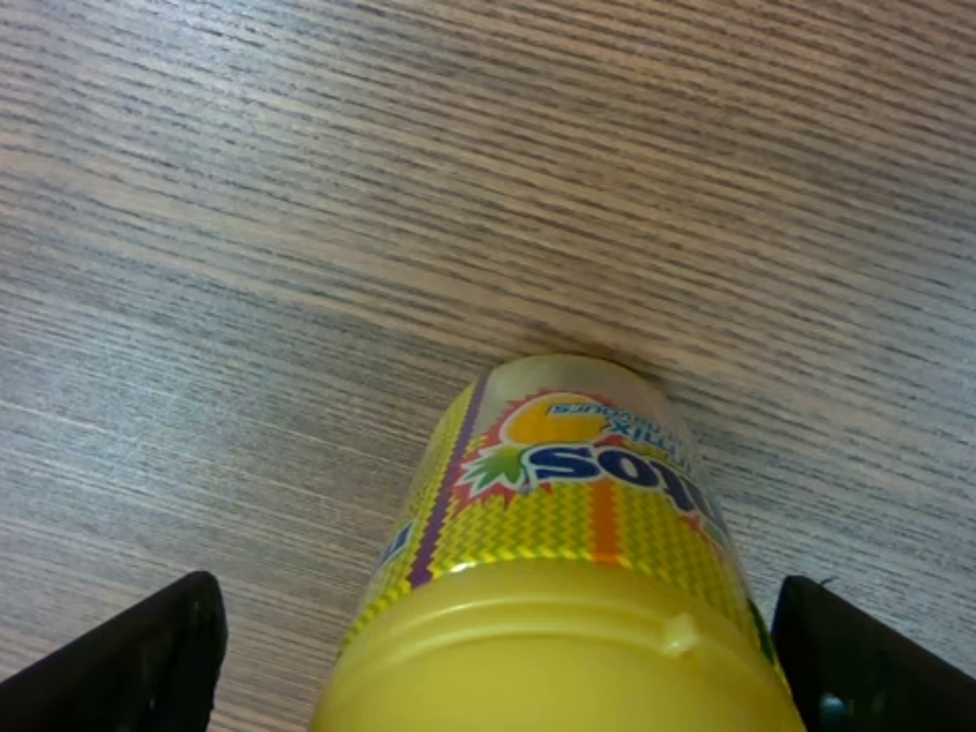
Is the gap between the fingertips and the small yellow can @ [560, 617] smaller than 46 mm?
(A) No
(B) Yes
B
